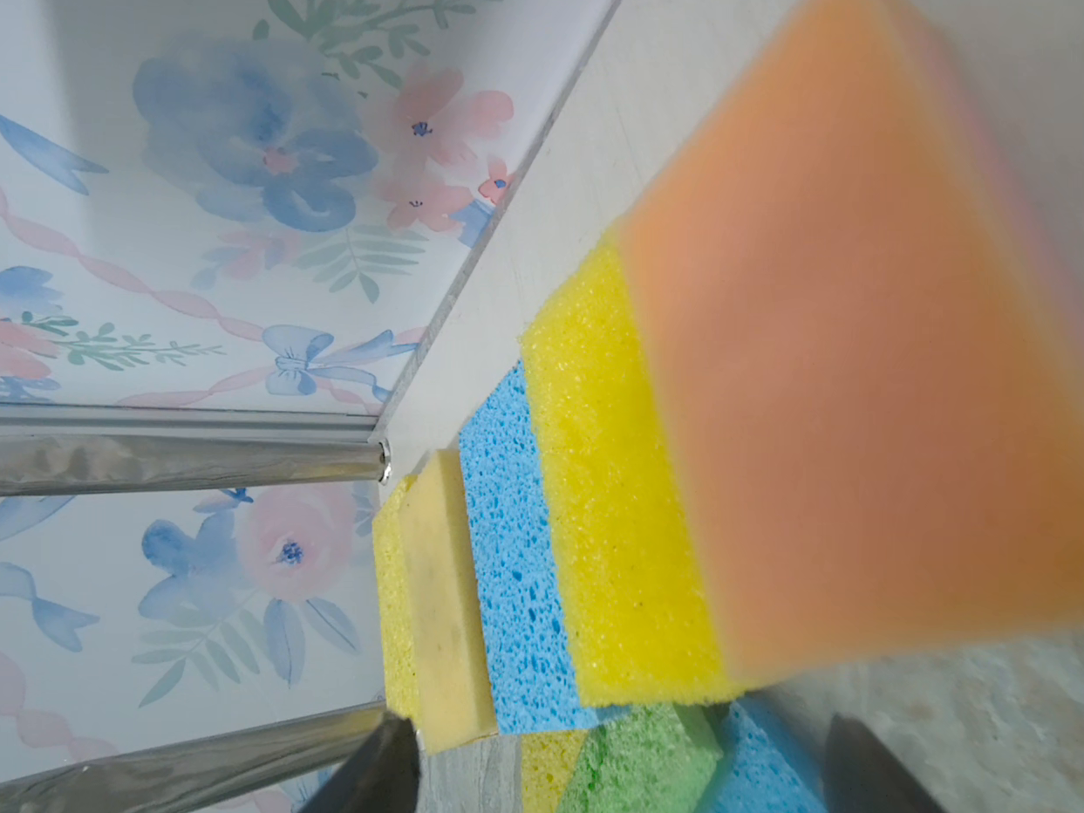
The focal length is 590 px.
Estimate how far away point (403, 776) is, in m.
0.083
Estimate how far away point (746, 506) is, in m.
0.110
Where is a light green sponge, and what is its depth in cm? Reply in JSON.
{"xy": [649, 757], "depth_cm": 21.6}
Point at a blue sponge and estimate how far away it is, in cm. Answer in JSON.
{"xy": [533, 677], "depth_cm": 20.5}
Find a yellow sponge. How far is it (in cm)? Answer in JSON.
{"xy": [451, 666], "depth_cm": 24.7}
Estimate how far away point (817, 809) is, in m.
0.184
